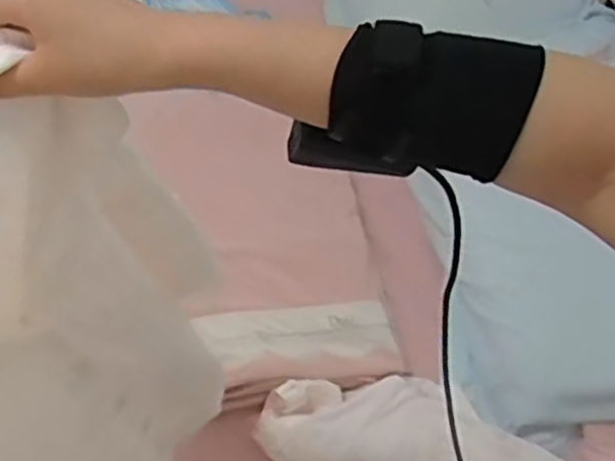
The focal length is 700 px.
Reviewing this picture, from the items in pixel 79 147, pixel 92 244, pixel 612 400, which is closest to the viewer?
pixel 79 147

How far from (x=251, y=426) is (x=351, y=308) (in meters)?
0.211

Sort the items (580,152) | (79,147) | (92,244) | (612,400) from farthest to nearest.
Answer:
1. (612,400)
2. (92,244)
3. (79,147)
4. (580,152)

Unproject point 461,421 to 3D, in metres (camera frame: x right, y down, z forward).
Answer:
(0.183, 0.229, 0.913)

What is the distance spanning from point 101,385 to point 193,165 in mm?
592

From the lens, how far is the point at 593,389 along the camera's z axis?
934 mm

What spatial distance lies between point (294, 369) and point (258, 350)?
5.3 centimetres

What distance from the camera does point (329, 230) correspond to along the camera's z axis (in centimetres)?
114.0

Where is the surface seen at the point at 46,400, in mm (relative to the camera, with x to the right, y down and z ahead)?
(-184, 118, 491)

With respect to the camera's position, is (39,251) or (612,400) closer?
(39,251)

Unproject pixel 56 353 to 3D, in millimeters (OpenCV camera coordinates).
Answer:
(-173, 83, 476)

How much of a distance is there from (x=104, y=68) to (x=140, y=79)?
18mm

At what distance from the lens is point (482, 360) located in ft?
3.243

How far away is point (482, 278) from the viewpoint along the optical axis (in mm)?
1010

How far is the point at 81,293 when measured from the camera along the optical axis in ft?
1.538

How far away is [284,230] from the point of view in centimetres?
113.7

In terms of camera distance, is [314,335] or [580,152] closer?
[580,152]

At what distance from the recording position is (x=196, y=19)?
0.331m

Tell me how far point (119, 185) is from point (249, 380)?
520 millimetres

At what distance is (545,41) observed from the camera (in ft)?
4.170

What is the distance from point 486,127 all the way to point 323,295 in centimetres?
86.7

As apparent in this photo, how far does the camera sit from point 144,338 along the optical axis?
56.7 centimetres
